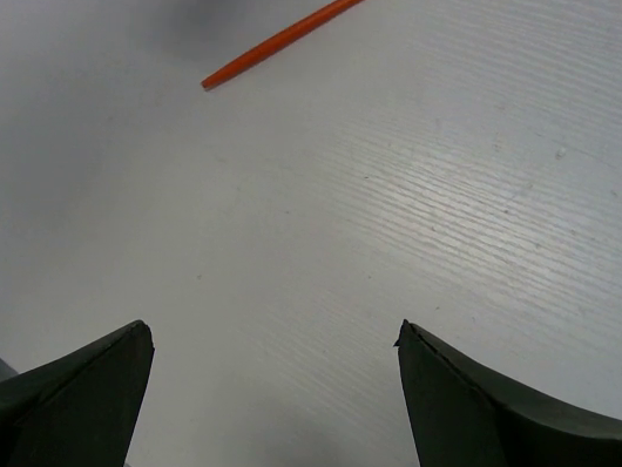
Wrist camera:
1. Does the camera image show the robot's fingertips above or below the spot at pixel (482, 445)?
above
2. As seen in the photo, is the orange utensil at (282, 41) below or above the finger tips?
above
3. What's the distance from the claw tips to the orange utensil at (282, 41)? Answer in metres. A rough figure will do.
0.22 metres
